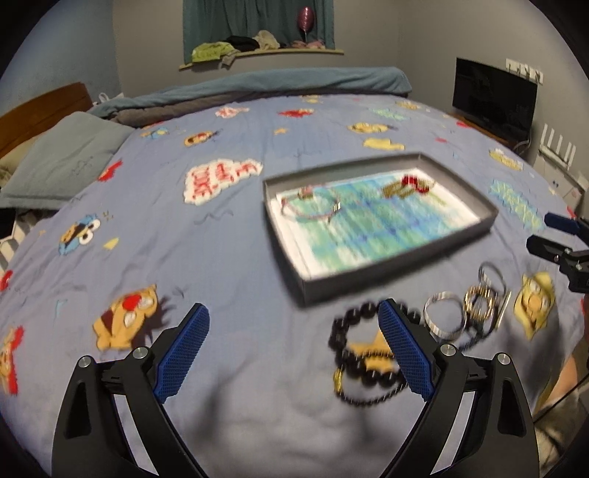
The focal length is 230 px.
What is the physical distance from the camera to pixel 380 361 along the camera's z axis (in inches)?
6.23

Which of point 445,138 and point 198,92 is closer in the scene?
point 445,138

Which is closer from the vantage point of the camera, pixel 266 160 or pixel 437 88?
pixel 266 160

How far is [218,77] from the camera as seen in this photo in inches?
64.82

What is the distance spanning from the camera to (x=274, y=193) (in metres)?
0.33

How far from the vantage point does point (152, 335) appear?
170 mm

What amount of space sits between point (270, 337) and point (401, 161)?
350 mm

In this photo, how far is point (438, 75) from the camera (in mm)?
1278

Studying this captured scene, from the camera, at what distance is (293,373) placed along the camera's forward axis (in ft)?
0.51

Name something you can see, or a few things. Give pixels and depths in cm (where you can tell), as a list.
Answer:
- tray (457, 229)
- black bead bracelet (363, 348)
- bed (220, 257): 25.3 cm

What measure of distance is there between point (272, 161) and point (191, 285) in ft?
0.94

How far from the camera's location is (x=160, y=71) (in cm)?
139.7

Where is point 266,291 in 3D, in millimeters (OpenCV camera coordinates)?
(-27, 47, 216)

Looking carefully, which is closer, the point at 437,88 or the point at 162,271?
the point at 162,271

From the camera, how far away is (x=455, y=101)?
1165 millimetres

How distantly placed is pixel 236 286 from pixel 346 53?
2557mm

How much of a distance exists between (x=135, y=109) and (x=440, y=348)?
1346 mm

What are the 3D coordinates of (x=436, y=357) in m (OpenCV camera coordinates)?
(0.053, 0.043, 0.065)
